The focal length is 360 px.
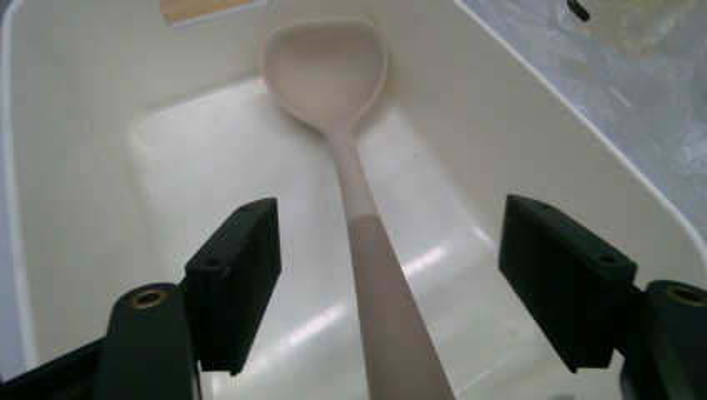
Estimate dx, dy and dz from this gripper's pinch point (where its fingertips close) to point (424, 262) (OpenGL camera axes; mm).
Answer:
(32, -29, -98)

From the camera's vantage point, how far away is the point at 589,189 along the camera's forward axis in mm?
154

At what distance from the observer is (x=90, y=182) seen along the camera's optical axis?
0.167 meters

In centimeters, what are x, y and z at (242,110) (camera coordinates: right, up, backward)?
(-8.0, 6.5, -26.1)

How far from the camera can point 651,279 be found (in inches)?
5.38

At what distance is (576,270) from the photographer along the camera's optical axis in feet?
0.238

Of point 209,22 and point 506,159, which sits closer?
point 506,159

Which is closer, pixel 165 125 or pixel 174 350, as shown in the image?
pixel 174 350

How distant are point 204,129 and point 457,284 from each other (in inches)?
7.72

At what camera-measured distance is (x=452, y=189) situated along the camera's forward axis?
0.235 m

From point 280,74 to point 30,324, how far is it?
194 millimetres

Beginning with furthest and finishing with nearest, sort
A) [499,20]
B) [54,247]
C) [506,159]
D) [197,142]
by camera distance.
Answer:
[499,20], [197,142], [506,159], [54,247]

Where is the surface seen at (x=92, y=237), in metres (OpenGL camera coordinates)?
(-0.107, -0.015, -0.147)

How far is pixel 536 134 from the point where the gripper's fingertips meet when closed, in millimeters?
103

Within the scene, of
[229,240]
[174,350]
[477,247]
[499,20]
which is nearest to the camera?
[174,350]

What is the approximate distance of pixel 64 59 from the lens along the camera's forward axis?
0.189 m

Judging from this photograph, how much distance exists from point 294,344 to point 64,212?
117 mm

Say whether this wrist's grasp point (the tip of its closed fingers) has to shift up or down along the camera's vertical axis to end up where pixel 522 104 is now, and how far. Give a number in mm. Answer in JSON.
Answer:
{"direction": "up", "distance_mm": 53}

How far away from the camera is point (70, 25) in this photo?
190 mm

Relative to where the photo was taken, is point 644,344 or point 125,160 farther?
point 125,160

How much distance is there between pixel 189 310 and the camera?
0.070 m

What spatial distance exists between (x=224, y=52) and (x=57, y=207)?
6.25 inches

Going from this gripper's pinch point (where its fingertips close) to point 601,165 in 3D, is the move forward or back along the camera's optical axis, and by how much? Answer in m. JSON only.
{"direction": "forward", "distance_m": 0.033}

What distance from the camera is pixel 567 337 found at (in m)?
0.075

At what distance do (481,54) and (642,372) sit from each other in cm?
16.1

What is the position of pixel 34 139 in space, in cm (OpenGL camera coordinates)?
(-12.5, 2.4, -14.0)

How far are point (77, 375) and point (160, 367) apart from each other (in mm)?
20
